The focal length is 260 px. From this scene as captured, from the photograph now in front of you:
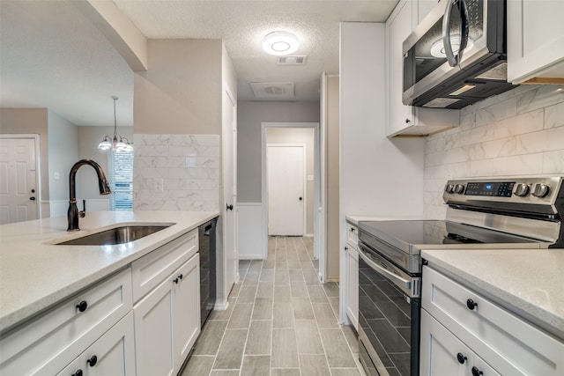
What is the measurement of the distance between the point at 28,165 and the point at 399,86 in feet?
19.9

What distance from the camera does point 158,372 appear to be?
122cm

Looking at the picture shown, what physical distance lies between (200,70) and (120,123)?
14.4ft

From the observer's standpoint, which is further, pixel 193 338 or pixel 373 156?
pixel 373 156

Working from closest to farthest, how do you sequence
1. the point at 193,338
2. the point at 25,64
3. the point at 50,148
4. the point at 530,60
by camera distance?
1. the point at 530,60
2. the point at 193,338
3. the point at 25,64
4. the point at 50,148

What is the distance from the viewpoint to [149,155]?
2404 millimetres

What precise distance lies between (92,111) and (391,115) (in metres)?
5.19

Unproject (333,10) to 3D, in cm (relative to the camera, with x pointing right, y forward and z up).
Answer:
(39, 197, 133)

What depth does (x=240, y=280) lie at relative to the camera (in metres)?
3.10

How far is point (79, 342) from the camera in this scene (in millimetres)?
738

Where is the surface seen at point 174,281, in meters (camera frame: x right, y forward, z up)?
(-0.58, 1.42, -0.50)

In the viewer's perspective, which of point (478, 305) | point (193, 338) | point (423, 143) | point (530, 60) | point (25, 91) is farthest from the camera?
point (25, 91)

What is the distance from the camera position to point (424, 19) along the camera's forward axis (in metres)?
1.43

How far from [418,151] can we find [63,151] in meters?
6.28

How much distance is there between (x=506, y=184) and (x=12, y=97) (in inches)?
240

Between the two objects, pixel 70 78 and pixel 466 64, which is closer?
pixel 466 64

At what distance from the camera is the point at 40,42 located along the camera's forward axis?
2.51 m

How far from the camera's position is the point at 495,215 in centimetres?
127

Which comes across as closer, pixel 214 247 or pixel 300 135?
pixel 214 247

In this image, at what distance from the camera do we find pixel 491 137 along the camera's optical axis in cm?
146

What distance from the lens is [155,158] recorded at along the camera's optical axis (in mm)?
2406

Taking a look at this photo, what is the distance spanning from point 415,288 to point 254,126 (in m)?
3.28

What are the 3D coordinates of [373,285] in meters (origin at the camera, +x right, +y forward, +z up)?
(0.49, 1.42, -0.53)
